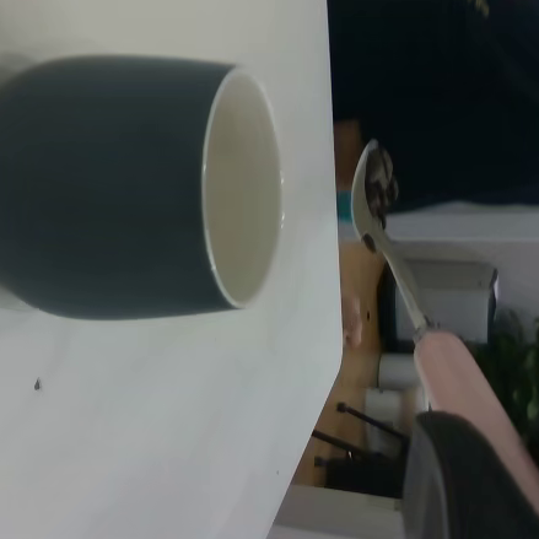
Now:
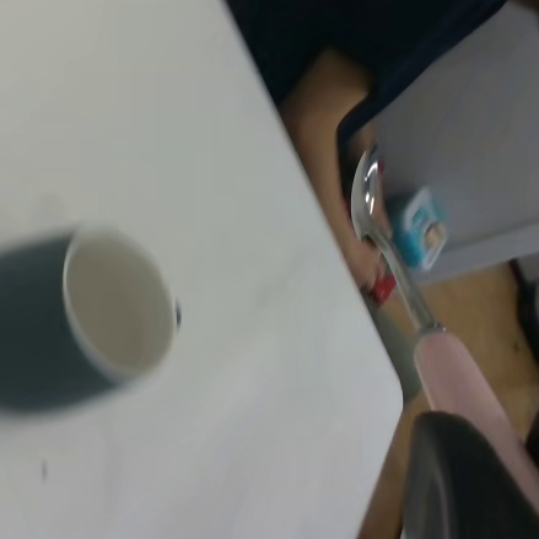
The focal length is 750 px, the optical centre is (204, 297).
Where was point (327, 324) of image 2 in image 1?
[303, 259]
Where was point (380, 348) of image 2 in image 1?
[332, 296]
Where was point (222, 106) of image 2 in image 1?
out of view
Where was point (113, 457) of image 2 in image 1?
[106, 357]
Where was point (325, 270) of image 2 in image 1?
[315, 200]
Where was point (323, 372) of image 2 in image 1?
[290, 309]
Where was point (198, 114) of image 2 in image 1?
out of view
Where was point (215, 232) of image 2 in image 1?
hidden
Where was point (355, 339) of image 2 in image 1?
[318, 281]
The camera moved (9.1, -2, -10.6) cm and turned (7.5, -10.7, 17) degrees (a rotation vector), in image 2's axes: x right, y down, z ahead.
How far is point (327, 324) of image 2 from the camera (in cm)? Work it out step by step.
Match in image 1: (303, 259)
Lens distortion: small
Without the rotation = (303, 259) rotated by (-7.5, 10.7, -17) degrees = (447, 307)
Parallax in x = 447 - 327 = 120 px
Pixels from centre = 447 - 204 = 243 px
Depth = (focal length * move right - pixels from centre * move ahead) / parallax = (750 * 9.1 - 243 * (-10.6)) / 120 = (6825 - (-2575.8)) / 120 = 9400.8 / 120 = 78.3 cm
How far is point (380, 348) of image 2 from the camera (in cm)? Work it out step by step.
Match in image 1: (332, 296)
Lens distortion: small
Without the rotation = (332, 296) rotated by (-7.5, 10.7, -17) degrees = (490, 335)
Parallax in x = 490 - 380 = 110 px
Pixels from centre = 490 - 204 = 286 px
Depth = (focal length * move right - pixels from centre * move ahead) / parallax = (750 * 9.1 - 286 * (-10.6)) / 110 = (6825 - (-3031.6)) / 110 = 9856.6 / 110 = 89.6 cm
